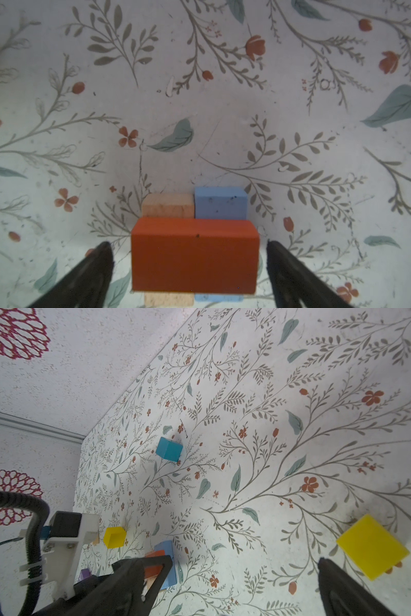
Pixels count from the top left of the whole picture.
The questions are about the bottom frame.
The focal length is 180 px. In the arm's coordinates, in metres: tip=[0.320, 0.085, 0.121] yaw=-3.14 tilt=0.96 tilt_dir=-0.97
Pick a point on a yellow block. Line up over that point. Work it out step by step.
Yellow block: pixel (372, 549)
Going straight down, the gripper lands at: (299, 546)
Offset right in the picture ≈ 0.059 m
Offset up in the picture ≈ 0.005 m
Picture right, in the arm's axes = (cos(yaw), sin(yaw)) = (cos(-3.14), sin(-3.14)) = (-1.000, -0.002)
Picture up, in the arm's axes = (-sin(yaw), cos(yaw)) = (0.002, -1.000)
Move = offset right · picture right + offset up · picture up = 0.059 · (-1.000, -0.002) + 0.005 · (0.002, -1.000) = (-0.059, -0.005) m
Target = tip + move = (0.320, 0.085) + (-0.059, -0.005) = (0.261, 0.080) m
Length of the move = √((-0.059)² + (-0.005)²) = 0.059 m
Lined up before the move (within 0.02 m)? 0.059 ≥ 0.02, so no
